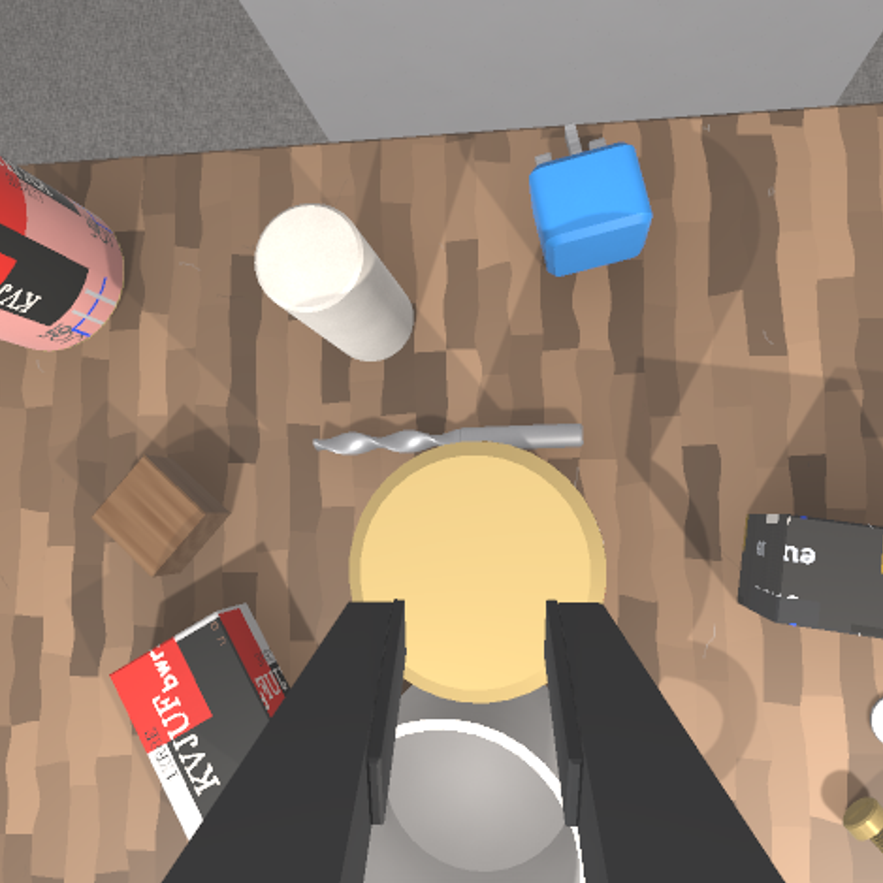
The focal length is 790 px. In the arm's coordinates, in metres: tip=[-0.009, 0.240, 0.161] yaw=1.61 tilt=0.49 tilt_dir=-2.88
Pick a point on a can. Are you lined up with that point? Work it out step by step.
Can: at (477, 563)
Spot straight below the gripper: (511, 581)
Gap right in the picture ~ -0.008 m
Gap up in the picture ~ 0.004 m
Picture right, in the arm's axes = (cos(yaw), sin(yaw)) = (cos(1.61), sin(1.61)) = (-0.039, 0.999)
Picture up, in the arm's axes = (-sin(yaw), cos(yaw)) = (-0.999, -0.039)
Move = gap right * picture right + gap up * picture up = -0.008 * (-0.039, 0.999) + 0.004 * (-0.999, -0.039) = (-0.004, -0.008) m
Goal = tip + move = (-0.009, 0.240) + (-0.004, -0.008) = (-0.013, 0.232) m
Length of the move = sqrt((-0.004)**2 + (-0.008)**2) = 0.009 m
Lined up (within 0.02 m)? 0.009 < 0.02, so yes
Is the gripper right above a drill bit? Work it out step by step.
Drill bit: at (424, 441)
Spot straight below the gripper: (511, 581)
Gap right in the picture ~ -0.043 m
Gap up in the picture ~ 0.046 m
Picture right, in the arm's axes = (cos(yaw), sin(yaw)) = (cos(1.61), sin(1.61)) = (-0.039, 0.999)
Picture up, in the arm's axes = (-sin(yaw), cos(yaw)) = (-0.999, -0.039)
Move = gap right * picture right + gap up * picture up = -0.043 * (-0.039, 0.999) + 0.046 * (-0.999, -0.039) = (-0.044, -0.045) m
Goal = tip + move = (-0.009, 0.240) + (-0.044, -0.045) = (-0.053, 0.195) m
Length of the move = sqrt((-0.044)**2 + (-0.045)**2) = 0.063 m
Lined up (within 0.02 m)? 0.063 >= 0.02, so no
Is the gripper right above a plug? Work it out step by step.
Plug: at (590, 206)
Spot straight below the gripper: (511, 581)
Gap right in the picture ~ 0.023 m
Gap up in the picture ~ 0.126 m
Picture right, in the arm's axes = (cos(yaw), sin(yaw)) = (cos(1.61), sin(1.61)) = (-0.039, 0.999)
Picture up, in the arm's axes = (-sin(yaw), cos(yaw)) = (-0.999, -0.039)
Move = gap right * picture right + gap up * picture up = 0.023 * (-0.039, 0.999) + 0.126 * (-0.999, -0.039) = (-0.127, 0.018) m
Goal = tip + move = (-0.009, 0.240) + (-0.127, 0.018) = (-0.136, 0.258) m
Length of the move = sqrt((-0.127)**2 + 0.018**2) = 0.128 m
Lined up (within 0.02 m)? 0.128 >= 0.02, so no
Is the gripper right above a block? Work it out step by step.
Block: at (160, 514)
Spot straight below the gripper: (511, 581)
Gap right in the picture ~ -0.144 m
Gap up in the picture ~ 0.016 m
Picture right, in the arm's axes = (cos(yaw), sin(yaw)) = (cos(1.61), sin(1.61)) = (-0.039, 0.999)
Picture up, in the arm's axes = (-sin(yaw), cos(yaw)) = (-0.999, -0.039)
Move = gap right * picture right + gap up * picture up = -0.144 * (-0.039, 0.999) + 0.016 * (-0.999, -0.039) = (-0.010, -0.144) m
Goal = tip + move = (-0.009, 0.240) + (-0.010, -0.144) = (-0.019, 0.096) m
Length of the move = sqrt((-0.010)**2 + (-0.144)**2) = 0.144 m
Lined up (within 0.02 m)? 0.144 >= 0.02, so no
